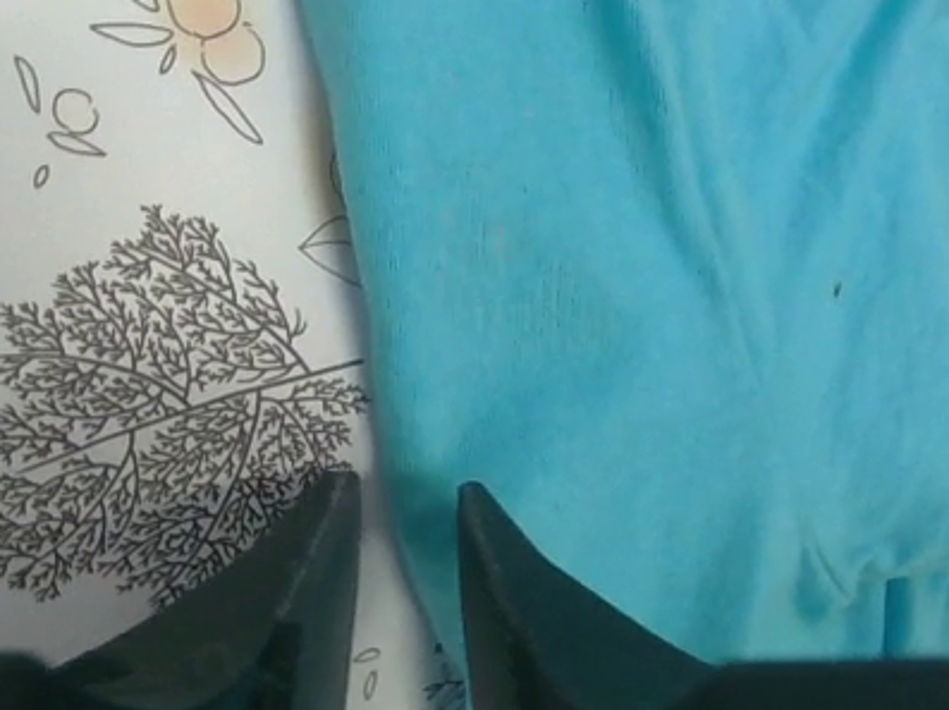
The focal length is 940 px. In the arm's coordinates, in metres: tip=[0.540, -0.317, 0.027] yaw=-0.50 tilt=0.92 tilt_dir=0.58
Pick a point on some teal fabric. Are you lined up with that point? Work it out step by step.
Teal fabric: at (706, 82)
Where the gripper would land if it went straight down: (385, 492)
Error right in the image: about 0.065 m
Error up in the image: about 0.072 m
Image right, in the arm's axes = (cos(yaw), sin(yaw)) = (cos(-0.50), sin(-0.50)) = (0.878, -0.479)
Image up, in the arm's axes = (-sin(yaw), cos(yaw)) = (0.479, 0.878)
Move = error right * image right + error up * image up = 0.065 * (0.878, -0.479) + 0.072 * (0.479, 0.878) = (0.092, 0.032) m
New position = tip + move = (0.540, -0.317) + (0.092, 0.032) = (0.632, -0.285) m
Distance to move = sqrt(0.092^2 + 0.032^2) = 0.097 m
Lined up (within 0.02 m)? 0.097 >= 0.02, so no
